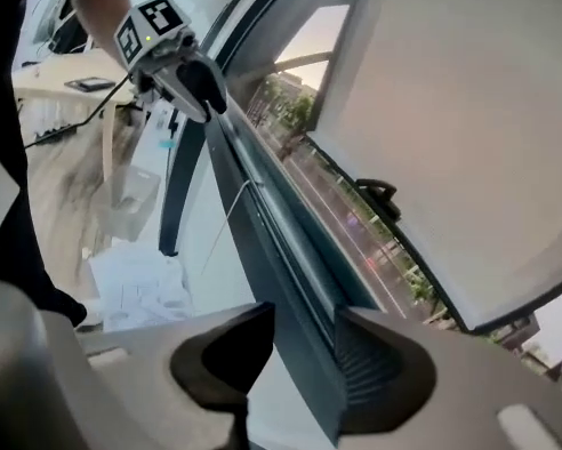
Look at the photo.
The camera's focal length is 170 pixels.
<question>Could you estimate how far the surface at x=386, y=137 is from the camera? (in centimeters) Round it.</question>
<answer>37 centimeters</answer>
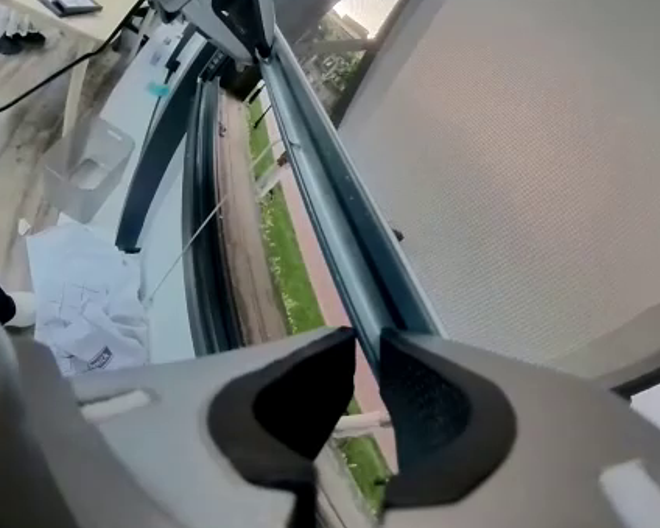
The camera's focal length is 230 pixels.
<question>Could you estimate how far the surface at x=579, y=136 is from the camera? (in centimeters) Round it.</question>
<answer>17 centimeters</answer>
